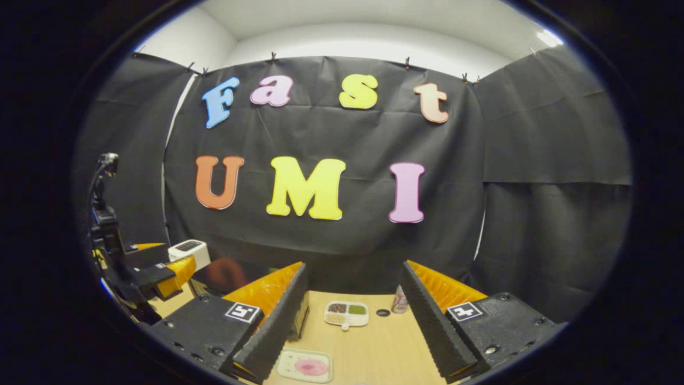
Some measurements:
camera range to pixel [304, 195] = 806 millimeters
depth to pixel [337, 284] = 772 millimeters
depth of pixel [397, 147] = 797 millimeters
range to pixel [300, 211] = 802 millimeters
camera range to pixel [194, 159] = 718 millimeters
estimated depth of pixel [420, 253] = 758 millimeters
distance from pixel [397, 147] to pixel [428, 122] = 244 millimeters
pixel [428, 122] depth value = 797 millimeters
